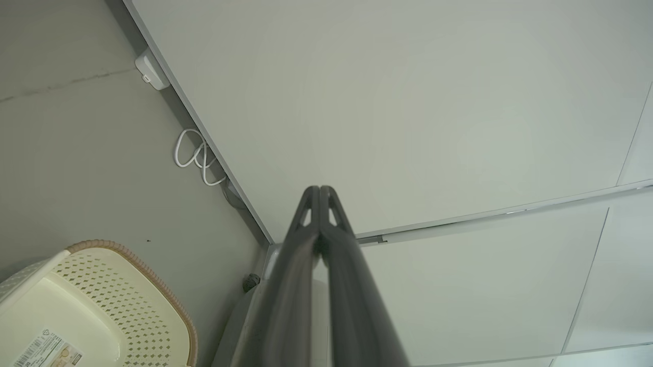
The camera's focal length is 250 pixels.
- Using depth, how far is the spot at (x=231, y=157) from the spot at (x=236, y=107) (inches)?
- 6.6in
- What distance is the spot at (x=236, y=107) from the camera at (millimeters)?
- 690mm
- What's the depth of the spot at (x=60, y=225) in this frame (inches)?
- 16.2in
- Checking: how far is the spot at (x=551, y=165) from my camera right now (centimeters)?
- 72.0cm
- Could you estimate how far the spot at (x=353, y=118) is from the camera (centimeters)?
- 68.8cm
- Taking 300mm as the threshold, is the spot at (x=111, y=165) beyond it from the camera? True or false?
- True
